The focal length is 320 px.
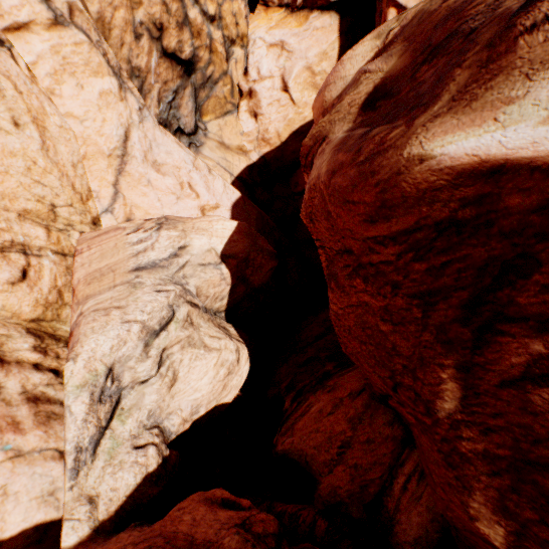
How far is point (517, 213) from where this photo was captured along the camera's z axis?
12.6ft

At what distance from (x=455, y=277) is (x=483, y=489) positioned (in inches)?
132

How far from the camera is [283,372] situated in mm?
15390

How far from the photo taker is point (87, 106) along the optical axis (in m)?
12.9

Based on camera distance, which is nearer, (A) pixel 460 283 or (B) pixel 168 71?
(A) pixel 460 283

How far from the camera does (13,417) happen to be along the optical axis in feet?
25.2

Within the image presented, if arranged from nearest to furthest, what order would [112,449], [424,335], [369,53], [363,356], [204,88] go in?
[424,335], [363,356], [112,449], [369,53], [204,88]

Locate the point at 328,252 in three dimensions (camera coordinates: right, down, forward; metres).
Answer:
(1.39, -0.55, 8.50)

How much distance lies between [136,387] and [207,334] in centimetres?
275

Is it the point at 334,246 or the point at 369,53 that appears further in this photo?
the point at 369,53

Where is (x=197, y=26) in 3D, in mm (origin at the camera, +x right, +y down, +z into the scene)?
(-4598, -14665, 19425)

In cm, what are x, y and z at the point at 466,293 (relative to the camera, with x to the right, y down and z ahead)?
(264, 26, 456)

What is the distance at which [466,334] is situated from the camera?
456 cm

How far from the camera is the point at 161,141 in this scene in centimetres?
1546

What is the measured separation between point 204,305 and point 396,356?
25.0 ft

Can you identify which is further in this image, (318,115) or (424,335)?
(318,115)

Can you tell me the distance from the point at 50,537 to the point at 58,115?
13.7m

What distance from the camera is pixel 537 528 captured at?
4484 mm

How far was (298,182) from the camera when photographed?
25773 millimetres

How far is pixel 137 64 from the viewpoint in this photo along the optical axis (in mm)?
17234

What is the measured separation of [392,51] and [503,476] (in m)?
10.2

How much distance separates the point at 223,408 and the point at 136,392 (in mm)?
3942

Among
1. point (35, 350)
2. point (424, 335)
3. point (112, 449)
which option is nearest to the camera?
point (424, 335)
